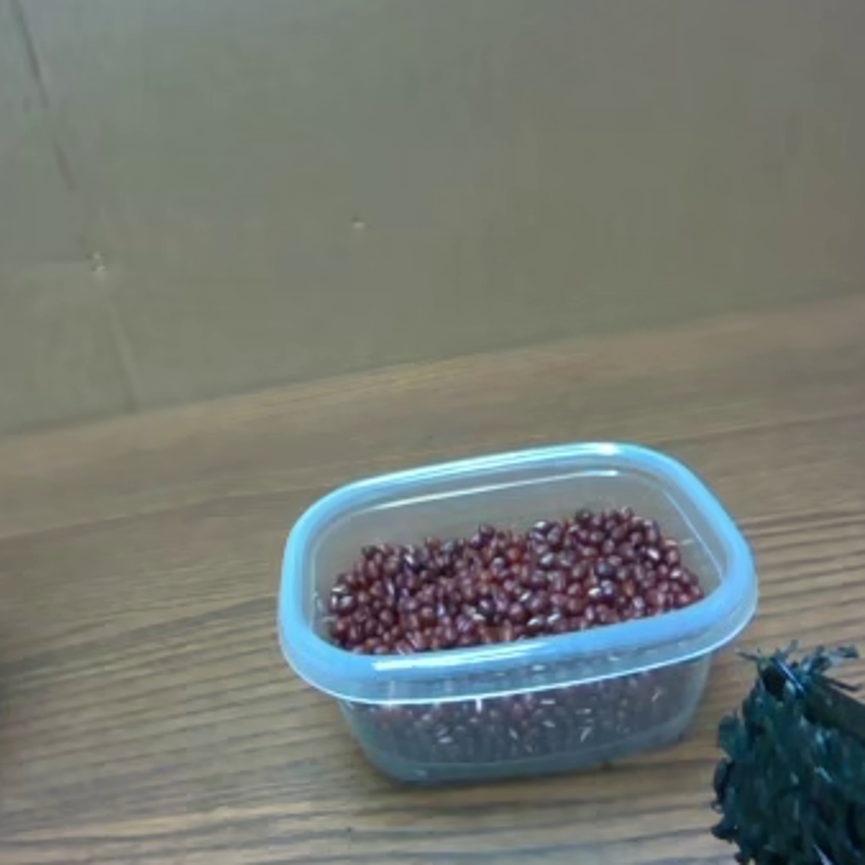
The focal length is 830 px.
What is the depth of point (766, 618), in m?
0.340
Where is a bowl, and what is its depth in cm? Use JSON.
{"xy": [551, 702], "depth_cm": 26.3}
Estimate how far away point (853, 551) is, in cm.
36.5
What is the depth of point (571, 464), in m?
0.347
